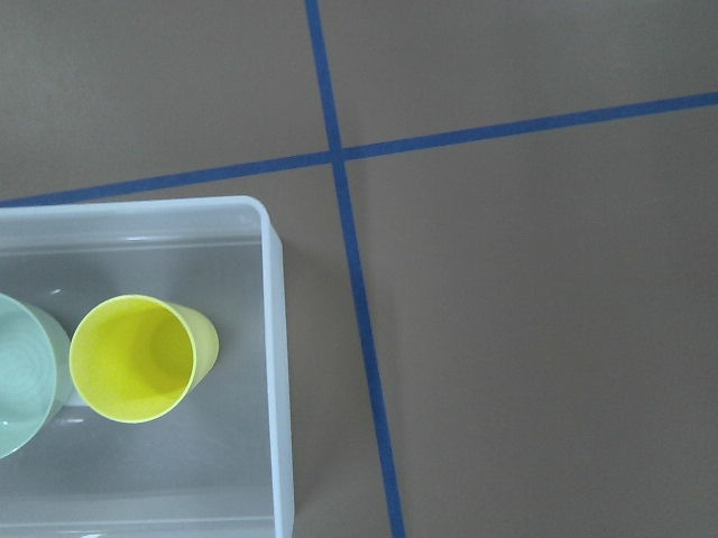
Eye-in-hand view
how far away is the surface at (581, 20) from the surface at (175, 157)
Answer in cm. 33.3 cm.
Can you tell how far the surface at (24, 411) is from the camera (cm)? 39.2 cm.
Report the depth value at the surface at (373, 363). Answer in cm. 39.2 cm.
The surface at (331, 81) and the surface at (373, 363): distance (cm)? 22.0 cm.
Depth of the surface at (716, 443) from the viewer (cm)? 38.3 cm.
How far is the surface at (175, 157) from where the picture was taken (cm)? 40.4 cm.
